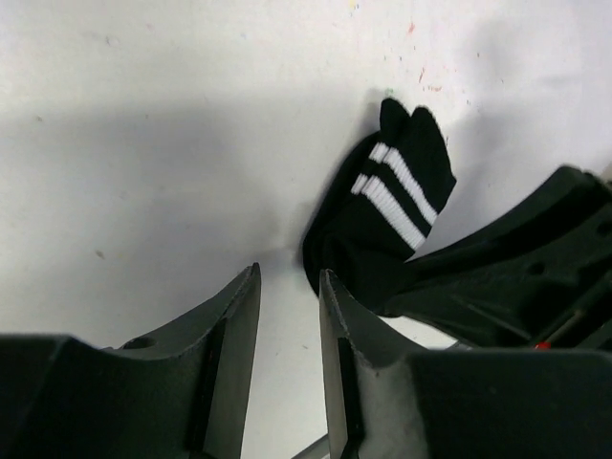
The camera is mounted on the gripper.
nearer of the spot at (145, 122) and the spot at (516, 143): the spot at (145, 122)
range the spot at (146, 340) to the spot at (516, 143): 0.34 m
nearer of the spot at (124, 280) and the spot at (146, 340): the spot at (146, 340)
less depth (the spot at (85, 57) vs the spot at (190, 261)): the spot at (85, 57)
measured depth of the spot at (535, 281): 0.19 m
